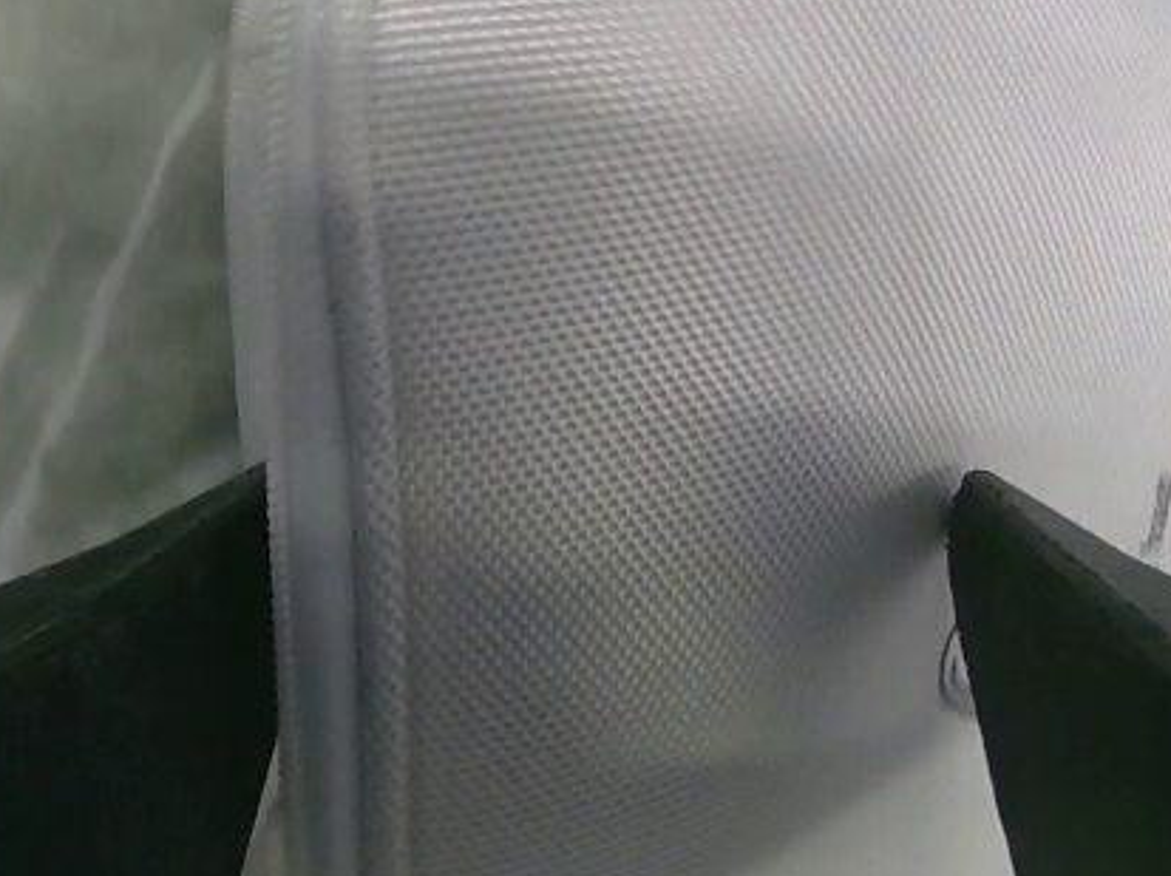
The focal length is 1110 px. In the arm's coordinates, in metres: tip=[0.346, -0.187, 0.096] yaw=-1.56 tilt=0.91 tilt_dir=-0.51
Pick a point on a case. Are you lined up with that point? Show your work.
Case: pixel (860, 239)
Spot straight below the gripper: (638, 487)
Gap right in the image ~ 0.020 m
Gap up in the image ~ 0.033 m
Image right, in the arm's axes = (cos(yaw), sin(yaw)) = (cos(-1.56), sin(-1.56)) = (0.011, -1.000)
Image up, in the arm's axes = (-sin(yaw), cos(yaw)) = (1.000, 0.011)
Move = gap right * image right + gap up * image up = 0.020 * (0.011, -1.000) + 0.033 * (1.000, 0.011) = (0.033, -0.020) m
Goal = tip + move = (0.346, -0.187) + (0.033, -0.020) = (0.379, -0.207) m
Length of the move = sqrt(0.033**2 + (-0.020)**2) = 0.039 m
Lined up (within 0.02 m)? 0.039 >= 0.02, so no
